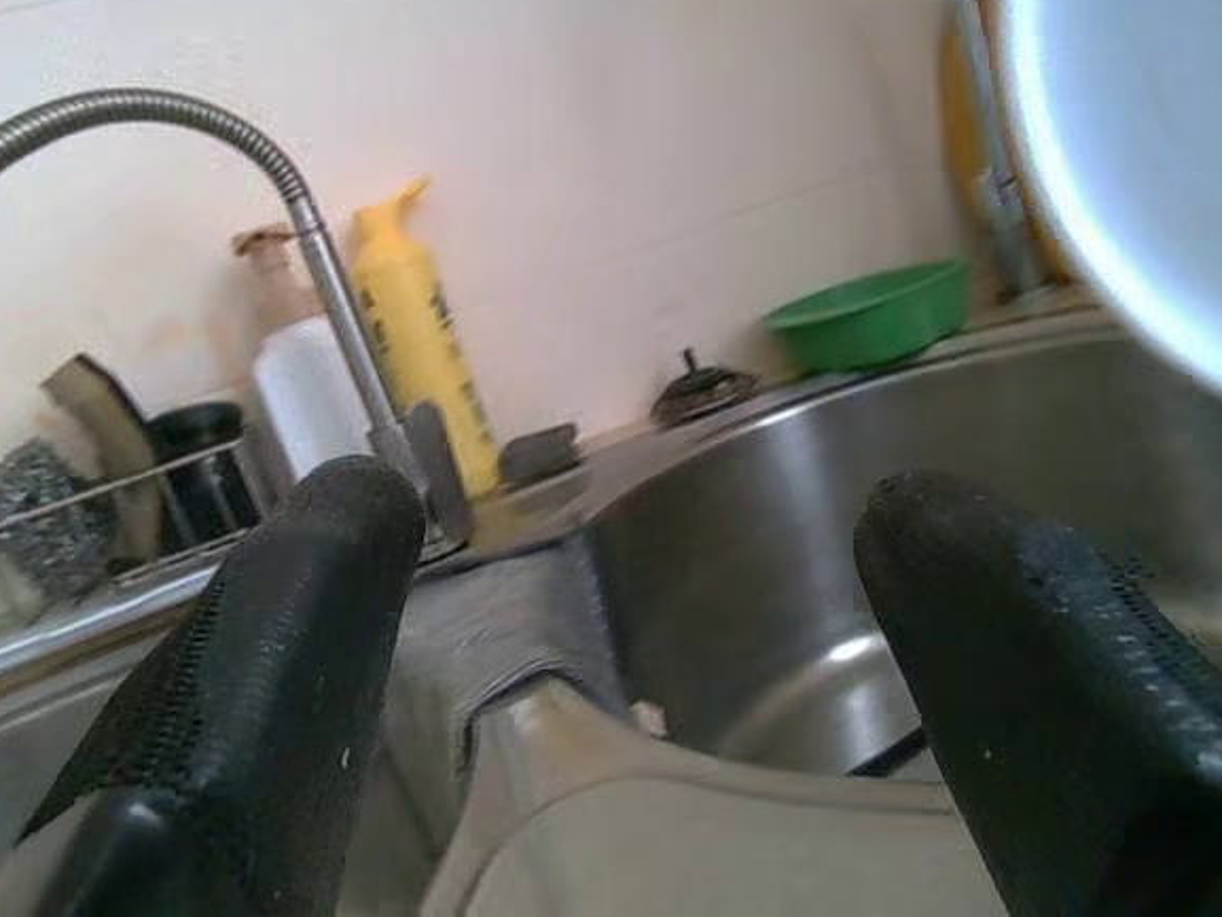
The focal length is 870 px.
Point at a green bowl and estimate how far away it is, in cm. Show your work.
Position in the image: (875, 318)
Opposite edges: (784, 342), (967, 297)
Size in pixels = sqrt((967 - 784)^2 + (342 - 297)^2) = 188 px
Actual size ≈ 12.1 cm
Distance from the camera = focal length * actual size / size in pixels = 870 * 12.1 / 188 = 56.0 cm
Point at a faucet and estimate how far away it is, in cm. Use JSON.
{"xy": [409, 441], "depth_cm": 43.0}
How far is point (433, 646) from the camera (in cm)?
33.7
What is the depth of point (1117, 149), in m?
0.137
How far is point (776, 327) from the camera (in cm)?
56.8
